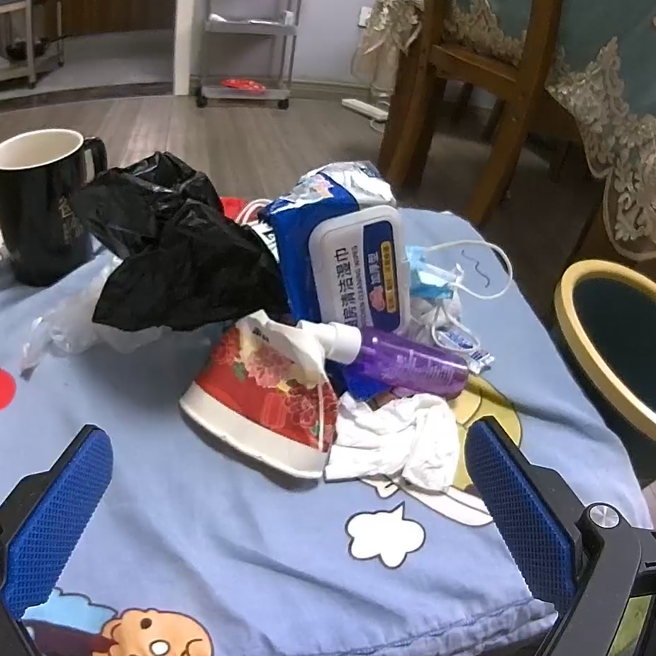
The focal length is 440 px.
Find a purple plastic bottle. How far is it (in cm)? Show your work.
Position in the image: (381, 356)
Opposite edges: (374, 379), (388, 332)
Size in the image = sqrt((388 - 374)**2 + (379 - 332)**2) = 49 px
Physical size ~ 2.9 cm
Depth = focal length * physical size / size in the image = 440 * 2.9 / 49 = 26.0 cm
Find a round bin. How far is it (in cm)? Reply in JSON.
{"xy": [645, 362], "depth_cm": 41.5}
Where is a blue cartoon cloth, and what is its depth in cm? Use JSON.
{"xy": [223, 586], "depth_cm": 17.8}
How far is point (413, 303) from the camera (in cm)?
29.6
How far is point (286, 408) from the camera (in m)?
0.236
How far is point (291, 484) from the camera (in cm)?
23.0
